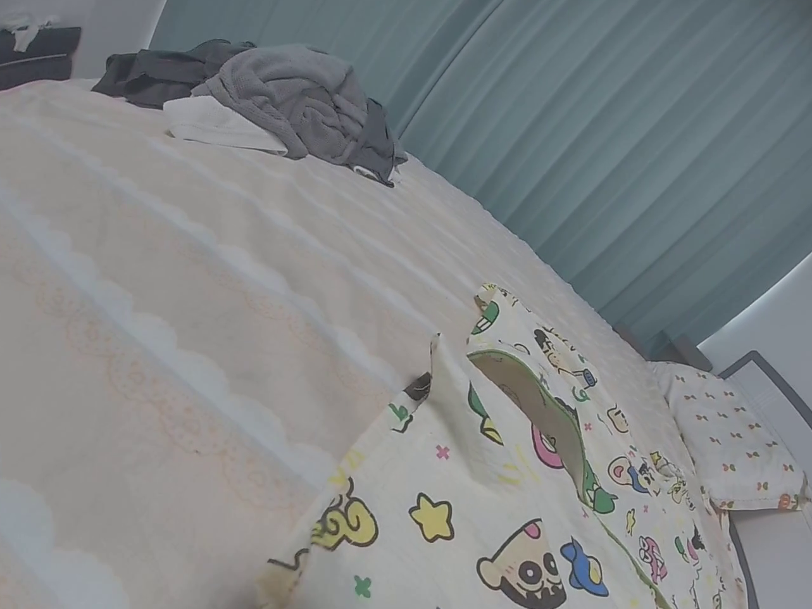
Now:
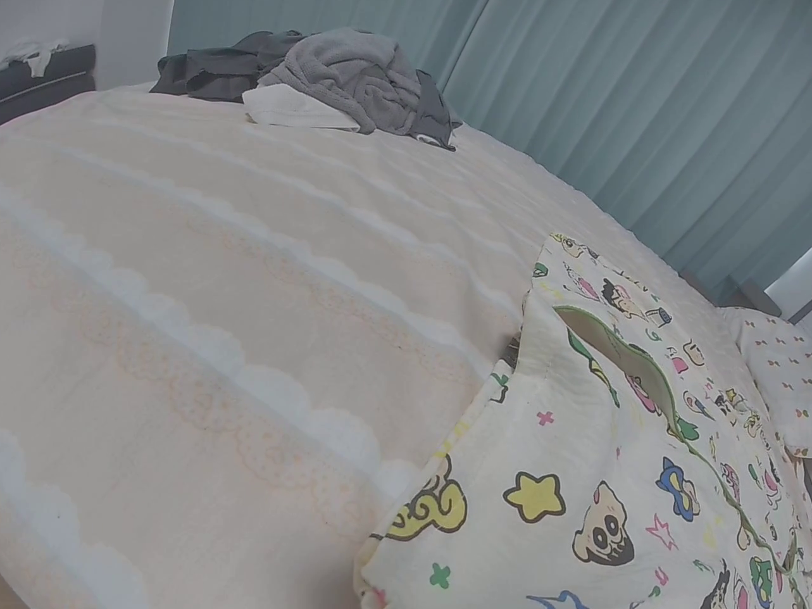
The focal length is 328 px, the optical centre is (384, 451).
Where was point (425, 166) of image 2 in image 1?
[347, 200]
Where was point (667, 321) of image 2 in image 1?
[592, 384]
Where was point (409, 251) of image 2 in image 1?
[268, 304]
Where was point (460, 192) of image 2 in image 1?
[376, 232]
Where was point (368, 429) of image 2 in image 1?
[118, 578]
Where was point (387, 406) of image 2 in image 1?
[151, 544]
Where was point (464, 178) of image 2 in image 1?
[389, 217]
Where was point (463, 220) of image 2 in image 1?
[365, 264]
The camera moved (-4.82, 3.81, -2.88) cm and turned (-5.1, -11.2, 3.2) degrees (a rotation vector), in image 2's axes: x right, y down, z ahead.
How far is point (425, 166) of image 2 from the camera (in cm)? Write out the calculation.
Same point in image 1: (347, 200)
Lens distortion: too large to triangulate
Depth ≈ 31.2 cm
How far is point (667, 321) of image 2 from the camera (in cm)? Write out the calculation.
Same point in image 1: (592, 384)
Lens distortion: too large to triangulate
Depth ≈ 28.9 cm
